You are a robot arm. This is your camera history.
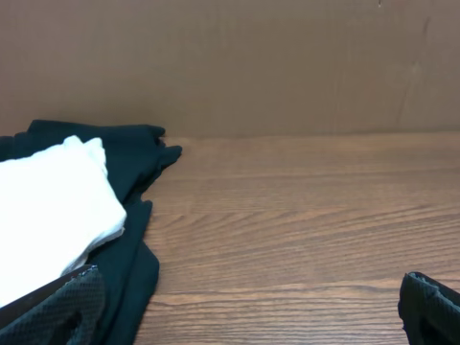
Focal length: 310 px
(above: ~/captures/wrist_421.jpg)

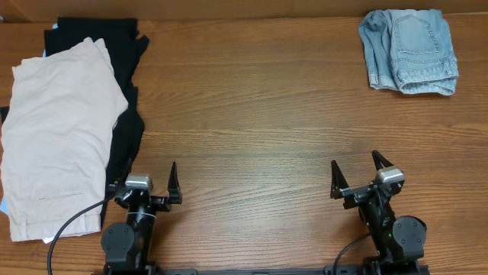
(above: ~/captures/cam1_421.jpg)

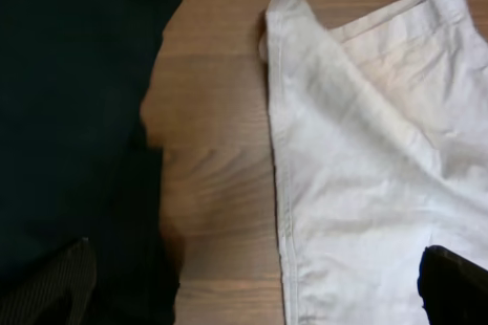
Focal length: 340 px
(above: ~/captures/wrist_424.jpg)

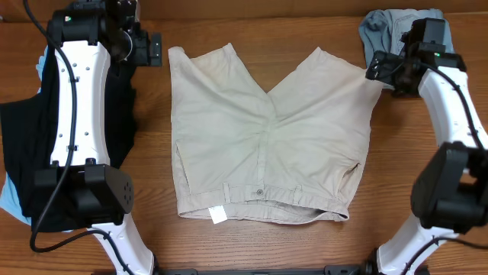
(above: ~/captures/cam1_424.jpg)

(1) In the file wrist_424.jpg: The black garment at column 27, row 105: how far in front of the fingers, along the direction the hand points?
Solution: 20.0 cm
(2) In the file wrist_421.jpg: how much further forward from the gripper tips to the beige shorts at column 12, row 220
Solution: 19.4 cm
